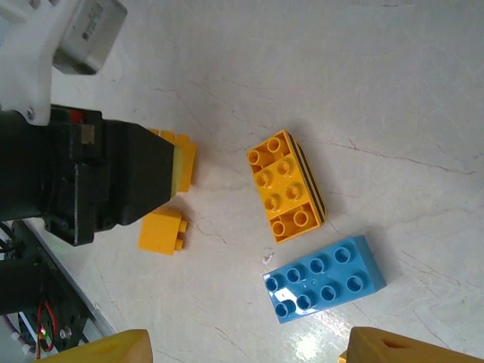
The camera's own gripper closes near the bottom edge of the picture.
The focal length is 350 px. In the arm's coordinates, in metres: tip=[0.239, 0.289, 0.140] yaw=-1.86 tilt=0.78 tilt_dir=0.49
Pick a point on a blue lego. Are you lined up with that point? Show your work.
Blue lego: pixel (341, 273)
Going straight down, the gripper lands at: (367, 292)
Offset right in the image: about -0.013 m
Offset up in the image: about 0.010 m
Image right, in the arm's axes = (cos(yaw), sin(yaw)) = (cos(-1.86), sin(-1.86)) = (-0.285, -0.958)
Image up, in the arm's axes = (-sin(yaw), cos(yaw)) = (0.958, -0.285)
Move = offset right * image right + offset up * image up = -0.013 * (-0.285, -0.958) + 0.010 * (0.958, -0.285) = (0.013, 0.010) m
New position = tip + move = (0.239, 0.289) + (0.013, 0.010) = (0.252, 0.299) m
Length of the move = sqrt(0.013^2 + 0.010^2) = 0.016 m
Lined up (within 0.02 m)? 0.016 < 0.02, so yes
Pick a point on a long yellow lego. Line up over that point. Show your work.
Long yellow lego: pixel (293, 205)
Going straight down, the gripper lands at: (367, 292)
Offset right in the image: about -0.041 m
Offset up in the image: about 0.048 m
Image right, in the arm's axes = (cos(yaw), sin(yaw)) = (cos(-1.86), sin(-1.86)) = (-0.285, -0.958)
Image up, in the arm's axes = (-sin(yaw), cos(yaw)) = (0.958, -0.285)
Move = offset right * image right + offset up * image up = -0.041 * (-0.285, -0.958) + 0.048 * (0.958, -0.285) = (0.058, 0.026) m
New position = tip + move = (0.239, 0.289) + (0.058, 0.026) = (0.297, 0.315) m
Length of the move = sqrt(0.058^2 + 0.026^2) = 0.064 m
Already lined up (within 0.02 m)? 0.064 >= 0.02, so no
